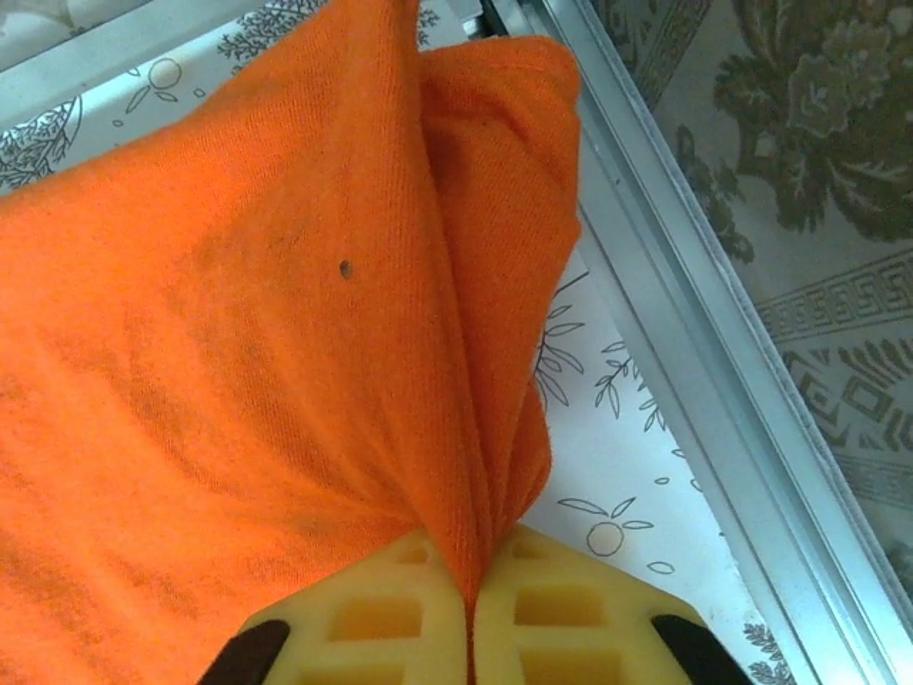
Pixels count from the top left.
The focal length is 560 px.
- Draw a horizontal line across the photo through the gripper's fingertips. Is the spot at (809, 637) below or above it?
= below
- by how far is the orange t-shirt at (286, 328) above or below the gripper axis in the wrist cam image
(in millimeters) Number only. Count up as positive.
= +27
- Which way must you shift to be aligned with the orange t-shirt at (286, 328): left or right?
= left
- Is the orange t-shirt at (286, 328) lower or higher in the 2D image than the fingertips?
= higher
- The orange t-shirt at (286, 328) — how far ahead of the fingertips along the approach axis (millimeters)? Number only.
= 33
